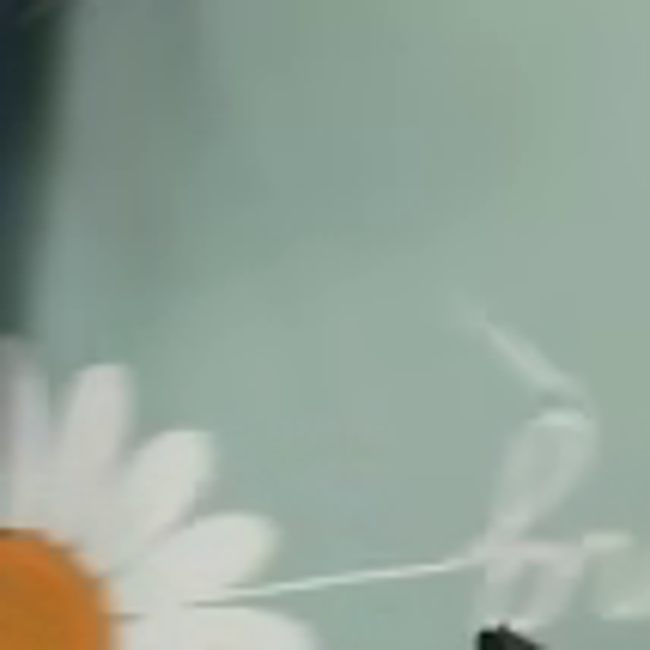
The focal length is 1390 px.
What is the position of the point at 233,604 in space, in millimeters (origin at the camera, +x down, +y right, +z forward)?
(56, -18, 275)

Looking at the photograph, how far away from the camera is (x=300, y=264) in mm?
253

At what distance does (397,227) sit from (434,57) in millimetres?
29

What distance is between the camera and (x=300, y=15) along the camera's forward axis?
0.24 m

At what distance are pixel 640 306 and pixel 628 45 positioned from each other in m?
0.04

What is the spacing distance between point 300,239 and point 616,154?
57 mm

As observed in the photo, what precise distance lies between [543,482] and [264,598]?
0.06 meters

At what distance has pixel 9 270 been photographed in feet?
0.91

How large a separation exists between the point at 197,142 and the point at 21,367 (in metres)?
0.06

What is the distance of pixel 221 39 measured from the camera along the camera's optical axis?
249mm

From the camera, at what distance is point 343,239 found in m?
0.25

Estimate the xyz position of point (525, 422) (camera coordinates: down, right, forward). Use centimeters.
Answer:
(1.7, 3.5, 24.5)

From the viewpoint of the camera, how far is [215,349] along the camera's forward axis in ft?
0.86

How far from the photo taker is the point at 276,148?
0.819 ft

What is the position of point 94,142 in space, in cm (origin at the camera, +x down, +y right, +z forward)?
(-3.4, -4.4, 26.2)

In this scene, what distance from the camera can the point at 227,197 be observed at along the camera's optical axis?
0.837ft

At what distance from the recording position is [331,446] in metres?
0.26
